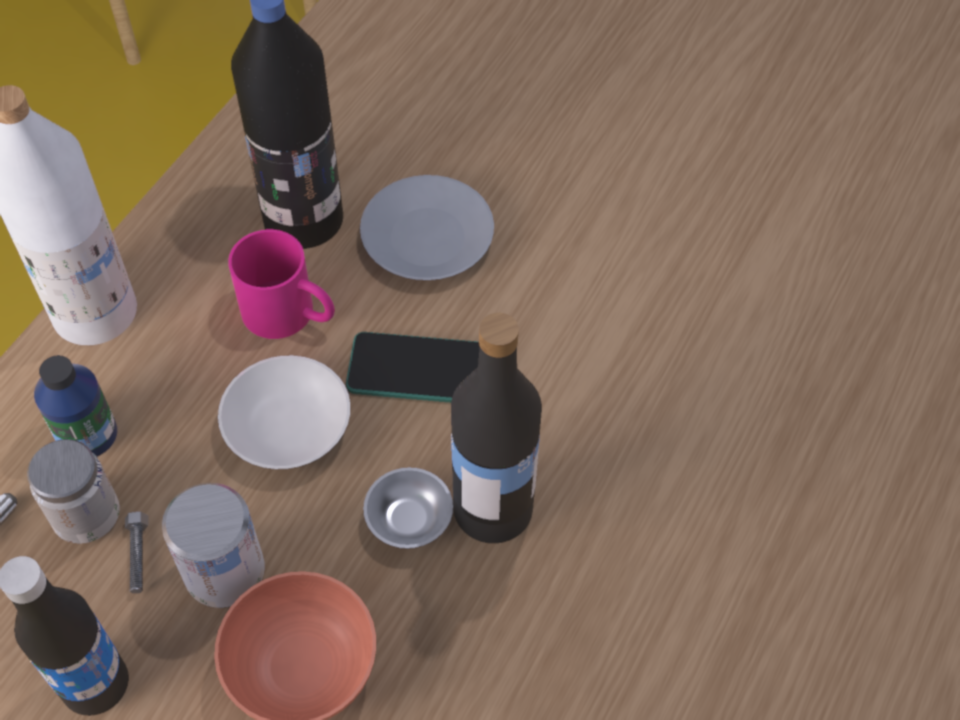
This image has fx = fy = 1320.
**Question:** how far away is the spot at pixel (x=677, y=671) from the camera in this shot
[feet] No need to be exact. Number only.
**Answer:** 4

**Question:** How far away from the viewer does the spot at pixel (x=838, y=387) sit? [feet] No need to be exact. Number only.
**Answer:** 4

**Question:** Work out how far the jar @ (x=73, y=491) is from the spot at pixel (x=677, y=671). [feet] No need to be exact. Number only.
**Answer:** 2

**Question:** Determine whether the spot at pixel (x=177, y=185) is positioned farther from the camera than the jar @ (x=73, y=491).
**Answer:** yes

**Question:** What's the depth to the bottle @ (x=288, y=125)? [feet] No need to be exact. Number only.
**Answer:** 4

